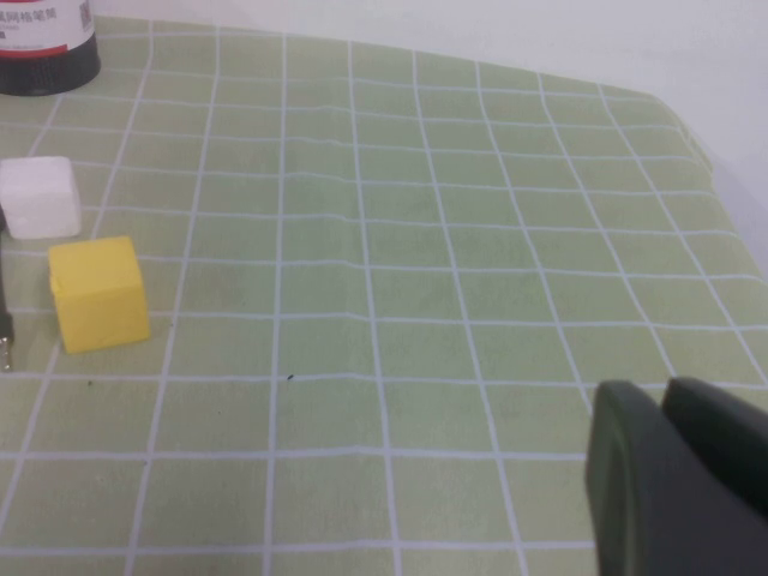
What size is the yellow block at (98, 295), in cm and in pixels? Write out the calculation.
Actual size ≈ 4.9 cm
Opposite edges: (89, 241), (108, 347)
Apparent size = sqrt((108 - 89)^2 + (347 - 241)^2) = 108 px
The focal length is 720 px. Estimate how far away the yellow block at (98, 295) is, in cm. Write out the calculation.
Depth = focal length * actual size / apparent size = 720 * 4.9 / 108 = 32.7 cm
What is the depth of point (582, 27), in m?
0.571
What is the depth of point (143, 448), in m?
0.294
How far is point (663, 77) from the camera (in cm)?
60.2
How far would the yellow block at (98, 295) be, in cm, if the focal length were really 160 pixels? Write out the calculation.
Depth = focal length * actual size / apparent size = 160 * 4.9 / 108 = 7.3 cm
